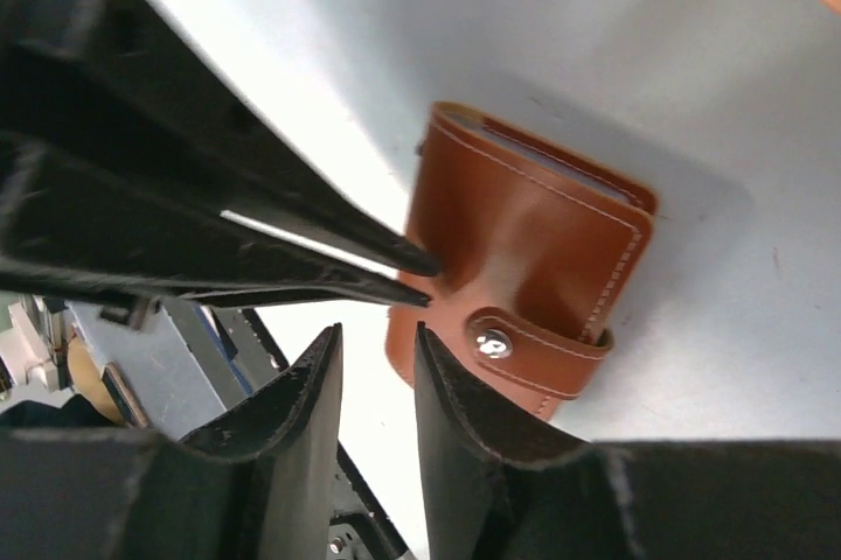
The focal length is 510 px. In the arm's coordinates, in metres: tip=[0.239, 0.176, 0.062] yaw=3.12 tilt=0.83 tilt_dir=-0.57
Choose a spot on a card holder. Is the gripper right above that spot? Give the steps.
Card holder: pixel (532, 221)
Spot straight below the gripper: (479, 274)
Error right in the picture ≈ 0.027 m
Error up in the picture ≈ 0.035 m
Picture right, in the arm's axes = (cos(yaw), sin(yaw)) = (cos(3.12), sin(3.12)) = (-1.000, 0.022)
Picture up, in the arm's axes = (-sin(yaw), cos(yaw)) = (-0.022, -1.000)
Move = error right × picture right + error up × picture up = 0.027 × (-1.000, 0.022) + 0.035 × (-0.022, -1.000) = (-0.028, -0.034) m
Target = tip + move = (0.239, 0.176) + (-0.028, -0.034) = (0.211, 0.142) m
Distance to move = √((-0.028)² + (-0.034)²) = 0.044 m
Lined up (within 0.02 m)? 0.044 ≥ 0.02, so no
